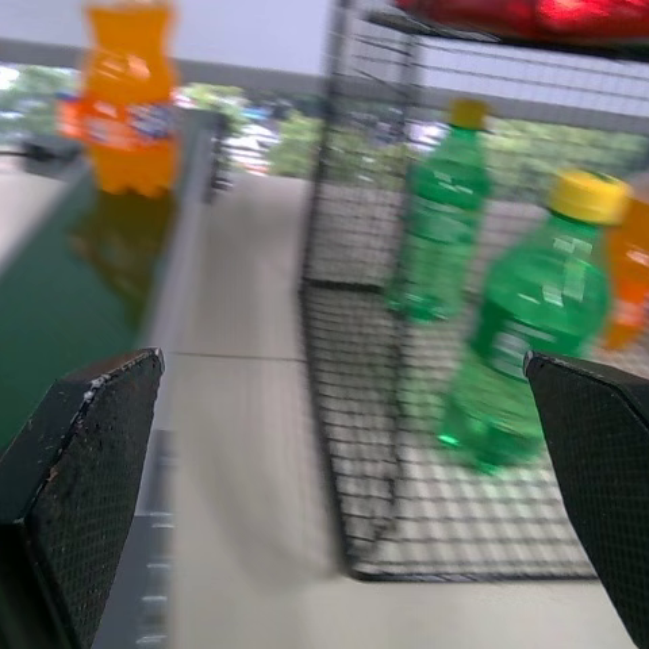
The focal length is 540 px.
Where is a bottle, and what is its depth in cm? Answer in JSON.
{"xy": [548, 303], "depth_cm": 23.4}
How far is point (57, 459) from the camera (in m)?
0.06
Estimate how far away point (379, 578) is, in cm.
22.1
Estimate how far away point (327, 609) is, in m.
0.21
